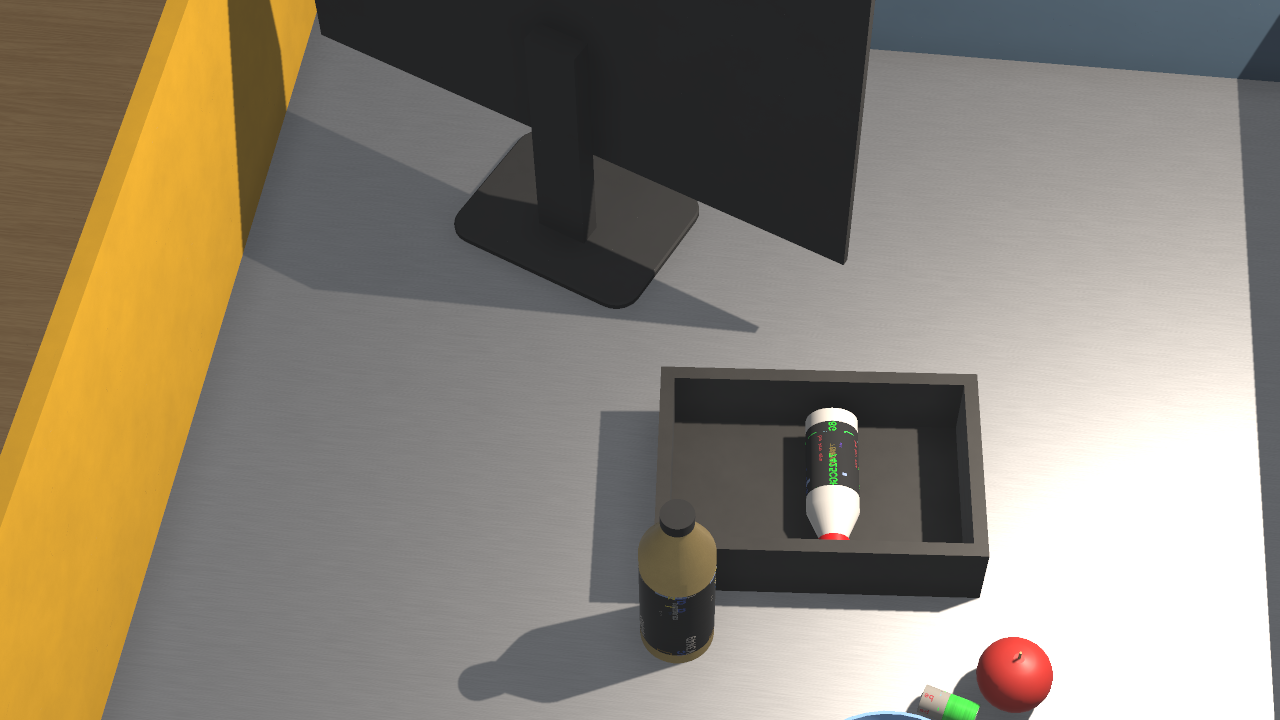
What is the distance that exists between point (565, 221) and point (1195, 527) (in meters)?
0.70

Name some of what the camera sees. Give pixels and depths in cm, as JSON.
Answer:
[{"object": "battery", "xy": [946, 705], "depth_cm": 182.8}, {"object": "bottle", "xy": [832, 473], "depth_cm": 193.9}]

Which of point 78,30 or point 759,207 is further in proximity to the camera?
point 78,30

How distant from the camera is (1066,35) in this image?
89.69 inches

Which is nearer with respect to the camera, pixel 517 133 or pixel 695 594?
pixel 695 594

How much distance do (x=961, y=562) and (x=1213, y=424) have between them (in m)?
0.34

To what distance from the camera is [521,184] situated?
220.9 cm

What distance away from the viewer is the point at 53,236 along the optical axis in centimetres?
301.1

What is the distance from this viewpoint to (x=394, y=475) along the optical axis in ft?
6.58

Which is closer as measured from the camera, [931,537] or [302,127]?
[931,537]

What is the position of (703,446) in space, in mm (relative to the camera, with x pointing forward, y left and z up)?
(2018, -62, -84)

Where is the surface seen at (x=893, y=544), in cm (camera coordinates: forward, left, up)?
(186.7, -22.7, -16.5)

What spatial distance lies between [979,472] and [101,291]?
0.80 m

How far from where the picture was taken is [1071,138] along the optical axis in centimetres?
225.0

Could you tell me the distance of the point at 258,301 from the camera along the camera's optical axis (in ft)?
7.00

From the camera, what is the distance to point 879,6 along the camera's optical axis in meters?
2.28

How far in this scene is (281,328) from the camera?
2.11 m

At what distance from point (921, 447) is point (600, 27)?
1.662 feet
